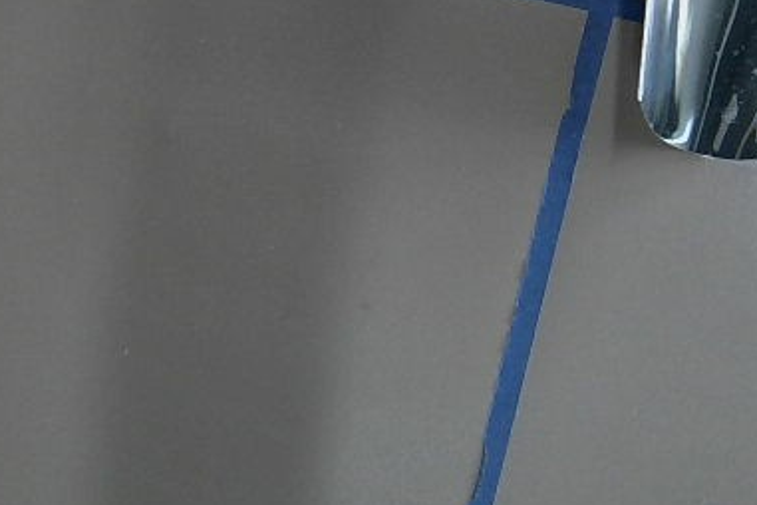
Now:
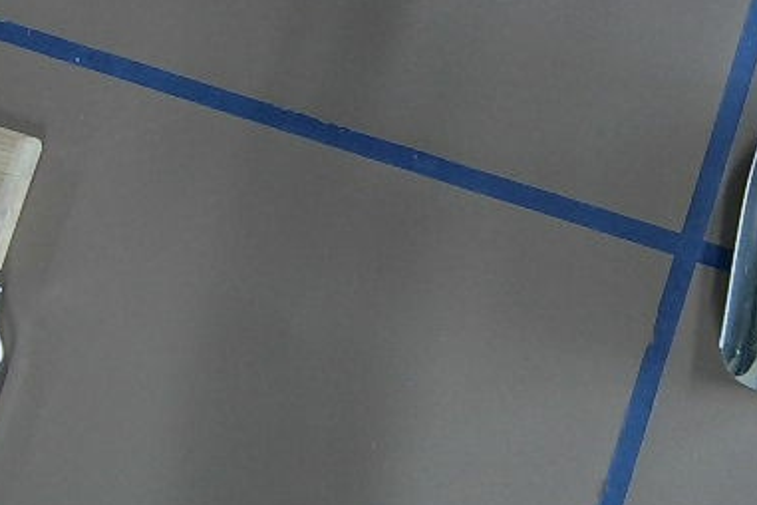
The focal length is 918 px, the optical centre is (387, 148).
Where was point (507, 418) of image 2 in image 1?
[416, 204]
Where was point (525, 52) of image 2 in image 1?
out of view
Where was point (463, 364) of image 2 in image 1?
[365, 151]
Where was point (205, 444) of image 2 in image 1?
[90, 260]
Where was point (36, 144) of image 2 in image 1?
out of view
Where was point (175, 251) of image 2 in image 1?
[34, 53]
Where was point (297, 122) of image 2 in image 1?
out of view
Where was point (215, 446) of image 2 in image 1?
[101, 261]
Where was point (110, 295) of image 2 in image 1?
out of view
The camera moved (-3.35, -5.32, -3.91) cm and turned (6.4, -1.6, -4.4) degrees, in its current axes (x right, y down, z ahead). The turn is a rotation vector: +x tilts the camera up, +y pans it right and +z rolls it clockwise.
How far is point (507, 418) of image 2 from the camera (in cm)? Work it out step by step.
Same point in image 1: (416, 204)
Lens distortion: small
With the camera's turn undone = (416, 204) rotated by (-6.4, 1.6, 4.4) degrees = (434, 311)
Disparity in y = 311 - 418 = -107 px
Pixels from centre = 311 - 148 = 163 px
Depth = (focal length * move down - pixels from centre * move ahead) / disparity = (918 * (-5.32) - 163 * (-3.91)) / (-107) = (-4883.76 - (-637.33)) / (-107) = -4246.43 / (-107) = 39.7 cm
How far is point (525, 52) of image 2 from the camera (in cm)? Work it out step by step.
Same point in image 1: out of view, so can't triangulate
Depth by eye ~ 41.2 cm
